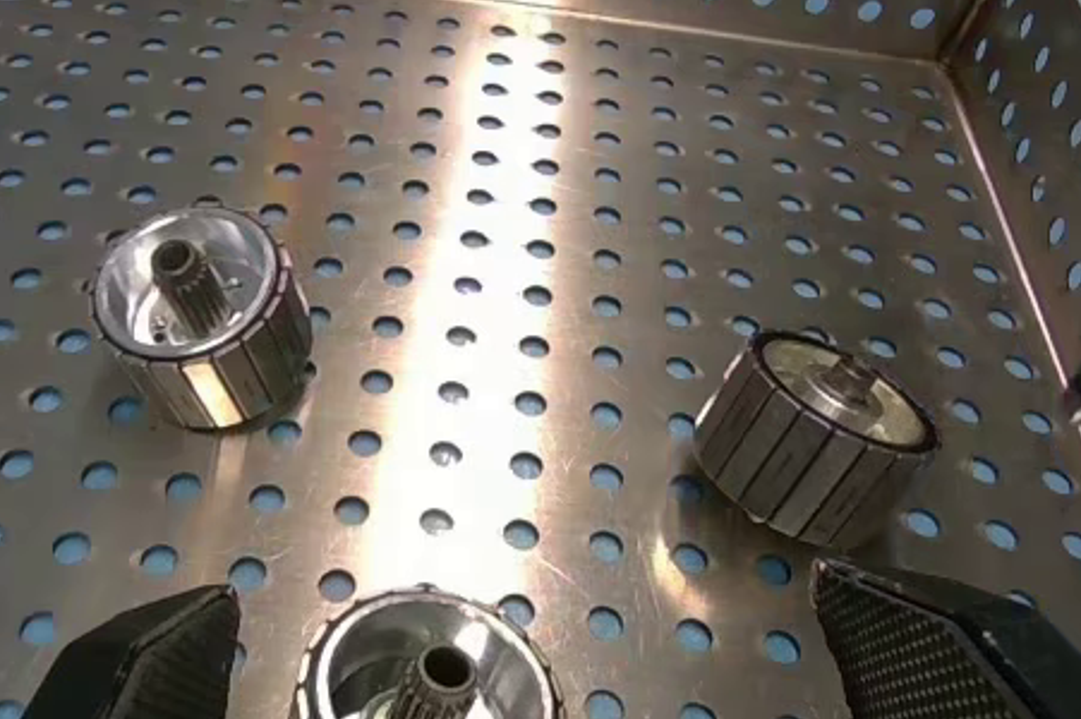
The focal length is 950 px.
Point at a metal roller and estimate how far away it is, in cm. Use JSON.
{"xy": [811, 439], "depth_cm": 15.0}
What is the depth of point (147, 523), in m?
0.16
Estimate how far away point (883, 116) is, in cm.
25.4
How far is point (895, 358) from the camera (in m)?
0.20
